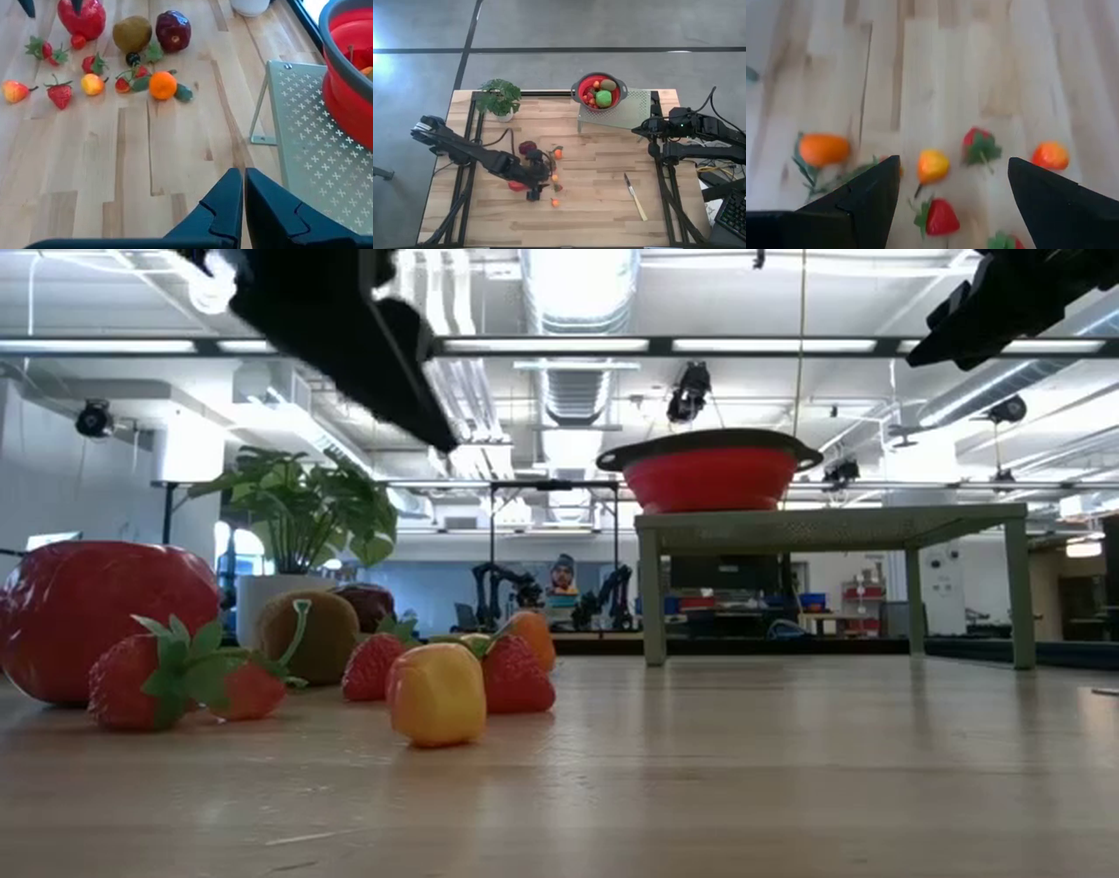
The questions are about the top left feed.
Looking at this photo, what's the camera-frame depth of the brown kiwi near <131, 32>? 474 millimetres
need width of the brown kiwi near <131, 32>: 71 millimetres
